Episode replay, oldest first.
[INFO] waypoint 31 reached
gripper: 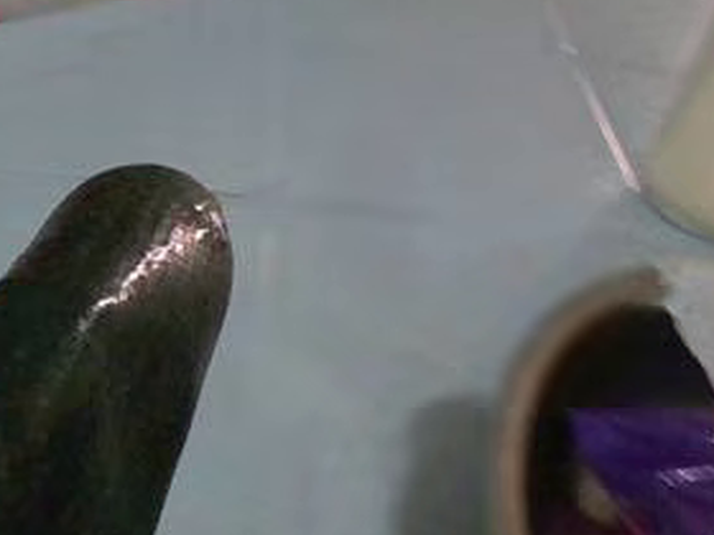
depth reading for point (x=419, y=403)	202 mm
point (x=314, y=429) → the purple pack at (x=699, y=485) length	68 mm
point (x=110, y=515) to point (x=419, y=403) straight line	130 mm
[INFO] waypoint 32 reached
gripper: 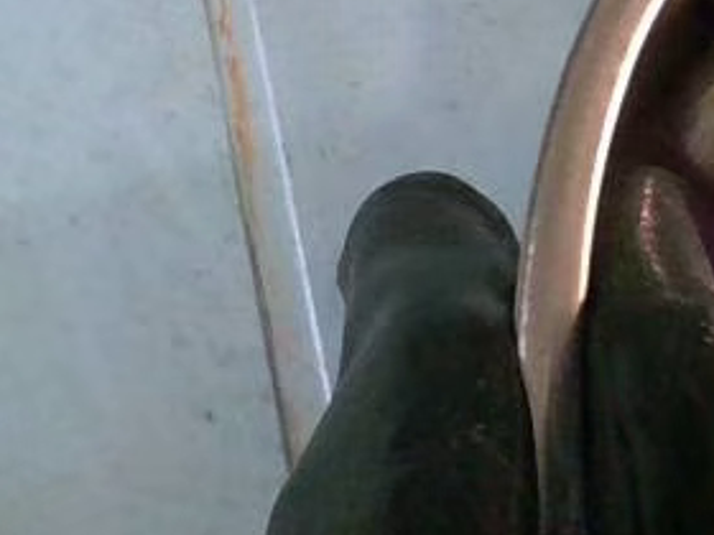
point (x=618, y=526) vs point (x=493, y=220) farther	point (x=493, y=220)
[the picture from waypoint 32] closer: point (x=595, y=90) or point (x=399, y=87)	point (x=595, y=90)
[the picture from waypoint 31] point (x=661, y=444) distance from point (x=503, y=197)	112 mm
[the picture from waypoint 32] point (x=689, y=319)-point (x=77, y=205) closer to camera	point (x=689, y=319)
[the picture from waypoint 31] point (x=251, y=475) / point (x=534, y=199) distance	124 mm
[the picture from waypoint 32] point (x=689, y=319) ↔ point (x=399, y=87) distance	67 mm
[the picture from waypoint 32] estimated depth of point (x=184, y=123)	119 mm
